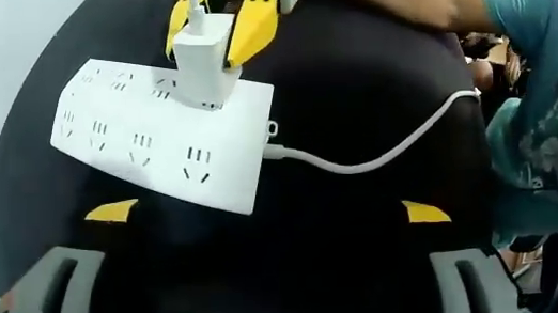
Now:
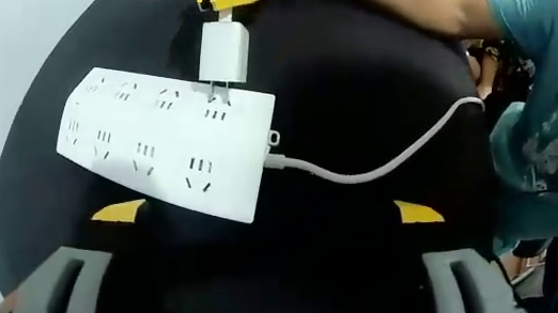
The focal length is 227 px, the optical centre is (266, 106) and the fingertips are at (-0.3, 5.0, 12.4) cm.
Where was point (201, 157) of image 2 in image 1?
[199, 147]
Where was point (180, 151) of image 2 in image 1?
[177, 141]
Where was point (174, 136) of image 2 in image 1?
[171, 126]
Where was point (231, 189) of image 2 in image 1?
[229, 179]
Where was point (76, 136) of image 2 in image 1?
[71, 128]
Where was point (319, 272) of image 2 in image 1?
[319, 266]
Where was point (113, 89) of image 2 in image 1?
[109, 79]
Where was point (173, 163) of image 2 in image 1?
[171, 154]
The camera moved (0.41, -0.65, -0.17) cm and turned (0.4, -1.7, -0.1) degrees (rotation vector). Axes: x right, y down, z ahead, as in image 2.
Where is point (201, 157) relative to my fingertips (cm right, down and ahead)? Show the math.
Match in image 1: (199, 147)
Lens distortion: small
With the camera's turn undone = (199, 147) rotated by (-0.4, 1.7, 0.1) degrees = (206, 148)
Parallax in y = 148 - 157 = -9 px, too small to triangulate
Depth by eye: about 14.7 cm
Right of the camera: about -4.4 cm
Down from the camera: about 3.5 cm
Offset = (right, down, depth) - fingertips = (-4.4, 3.5, 14.7) - (-0.3, 5.0, 12.4) = (-4.1, -1.5, 2.3) cm
Between the fingers? no
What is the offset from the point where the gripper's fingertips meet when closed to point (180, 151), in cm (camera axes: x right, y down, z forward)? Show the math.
Match in image 1: (177, 141)
Lens distortion: small
With the camera's turn undone = (177, 141) rotated by (-0.4, 1.7, 0.1) degrees = (185, 142)
Parallax in y = 142 - 151 = -9 px, too small to triangulate
Depth by eye: about 14.8 cm
Right of the camera: about -6.0 cm
Down from the camera: about 3.2 cm
Offset = (right, down, depth) - fingertips = (-6.0, 3.2, 14.8) - (-0.3, 5.0, 12.4) = (-5.7, -1.8, 2.4) cm
Between the fingers? no
